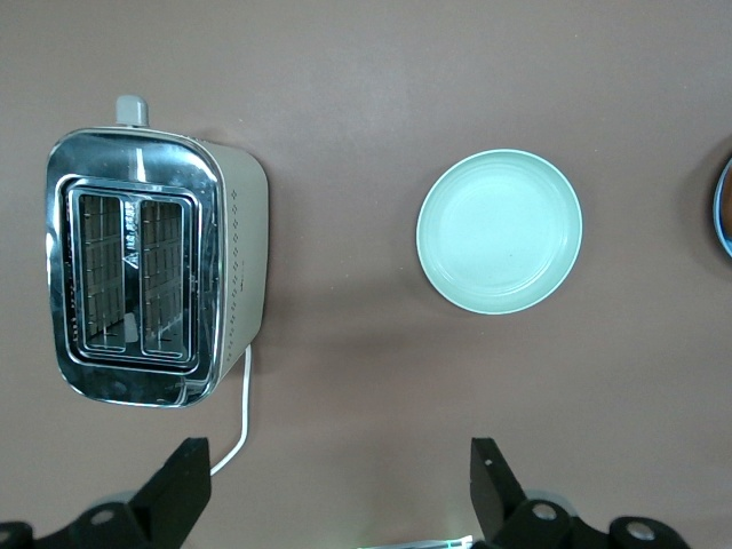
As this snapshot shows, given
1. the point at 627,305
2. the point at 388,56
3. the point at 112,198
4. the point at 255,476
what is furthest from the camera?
the point at 255,476

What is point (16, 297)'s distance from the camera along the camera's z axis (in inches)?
22.70

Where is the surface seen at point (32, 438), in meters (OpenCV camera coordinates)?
(-0.476, 0.225, 0.621)

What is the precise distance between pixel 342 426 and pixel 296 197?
1.036 feet

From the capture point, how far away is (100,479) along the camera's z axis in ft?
2.08

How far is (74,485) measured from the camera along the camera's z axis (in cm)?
63.7

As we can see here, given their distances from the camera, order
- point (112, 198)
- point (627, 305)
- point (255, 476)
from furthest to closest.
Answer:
point (255, 476), point (627, 305), point (112, 198)

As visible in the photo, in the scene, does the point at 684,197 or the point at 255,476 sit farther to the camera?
the point at 255,476

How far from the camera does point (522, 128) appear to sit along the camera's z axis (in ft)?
1.72

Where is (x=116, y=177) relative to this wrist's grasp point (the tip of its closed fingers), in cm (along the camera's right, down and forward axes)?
(-19.7, -14.5, 19.4)

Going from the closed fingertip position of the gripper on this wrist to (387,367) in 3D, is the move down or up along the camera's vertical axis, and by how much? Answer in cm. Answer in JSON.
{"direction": "down", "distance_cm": 5.6}

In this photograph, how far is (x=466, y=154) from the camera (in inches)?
20.96

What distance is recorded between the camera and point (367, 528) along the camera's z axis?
2.134 ft

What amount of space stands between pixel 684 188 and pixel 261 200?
507mm

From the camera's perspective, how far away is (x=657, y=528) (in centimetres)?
9.3

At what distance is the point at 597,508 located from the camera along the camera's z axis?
63.9 cm

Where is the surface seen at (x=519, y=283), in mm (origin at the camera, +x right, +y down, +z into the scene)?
(190, 5, 560)

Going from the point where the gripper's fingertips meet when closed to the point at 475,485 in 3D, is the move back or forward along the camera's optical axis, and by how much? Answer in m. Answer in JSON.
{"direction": "back", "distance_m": 0.023}

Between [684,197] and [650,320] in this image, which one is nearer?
[684,197]

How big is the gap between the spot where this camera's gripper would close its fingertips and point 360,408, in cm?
45.8

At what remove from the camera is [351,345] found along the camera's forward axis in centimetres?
58.7

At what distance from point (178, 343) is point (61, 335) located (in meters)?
0.10

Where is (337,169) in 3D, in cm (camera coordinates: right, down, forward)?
(-3.9, -13.3, 53.7)

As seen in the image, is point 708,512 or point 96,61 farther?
point 708,512

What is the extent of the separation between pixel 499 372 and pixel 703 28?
0.47 m

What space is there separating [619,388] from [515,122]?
0.38 meters

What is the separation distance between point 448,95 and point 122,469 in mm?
672
